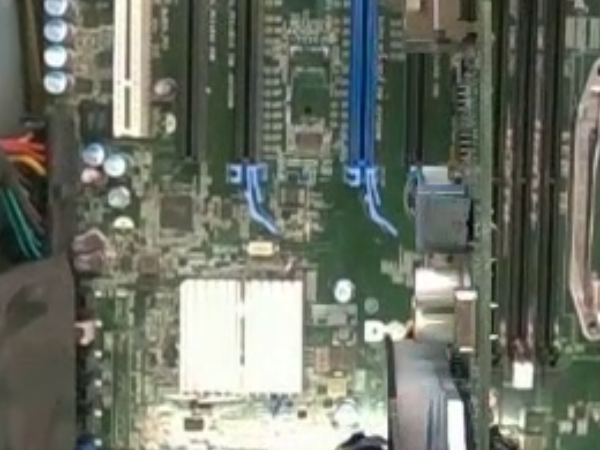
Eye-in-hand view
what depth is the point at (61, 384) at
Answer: 12.1 inches
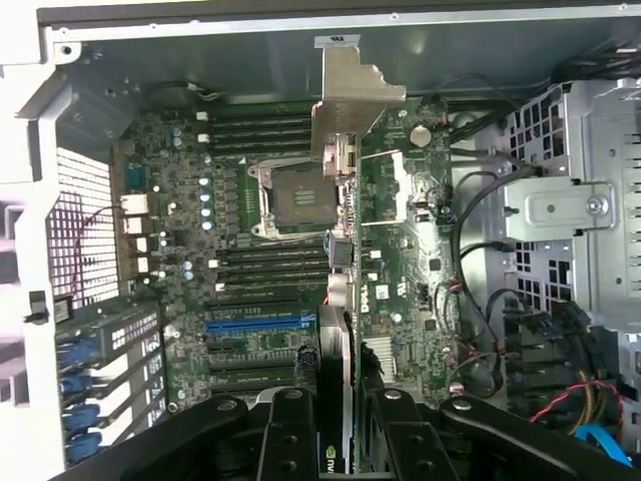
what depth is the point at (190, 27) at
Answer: 8.7 inches
